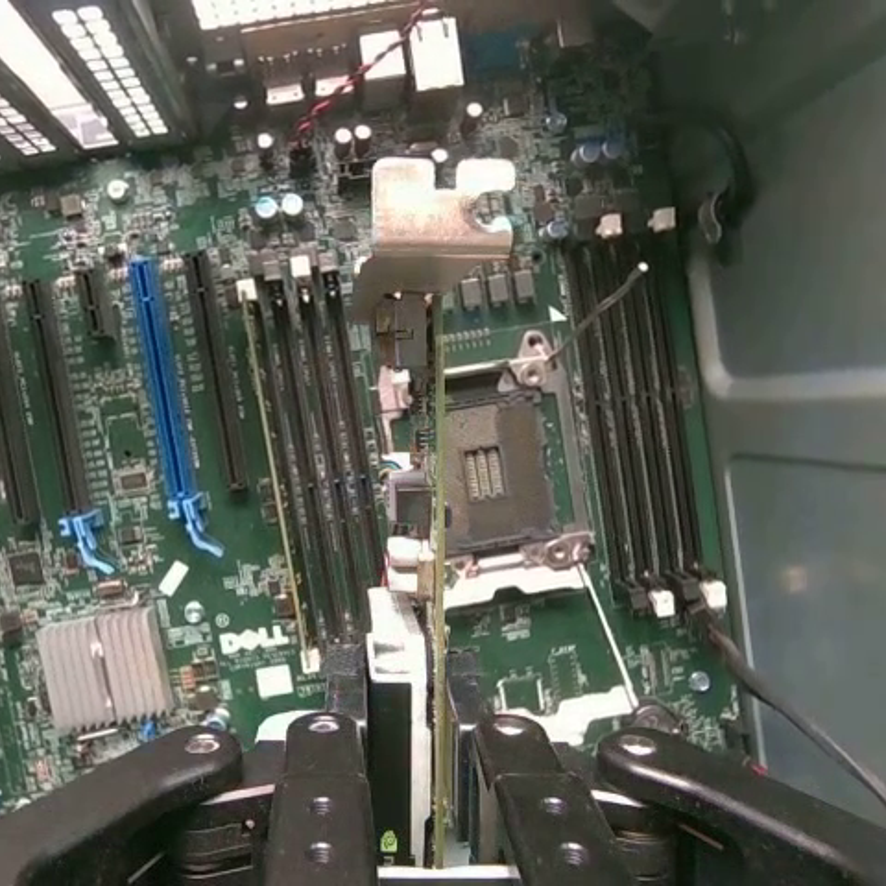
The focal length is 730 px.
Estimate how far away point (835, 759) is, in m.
0.218
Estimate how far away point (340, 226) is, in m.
0.279
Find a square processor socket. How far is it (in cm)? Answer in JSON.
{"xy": [499, 493], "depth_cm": 28.5}
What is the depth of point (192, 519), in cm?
27.1
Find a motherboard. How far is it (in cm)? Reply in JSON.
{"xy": [143, 423], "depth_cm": 28.0}
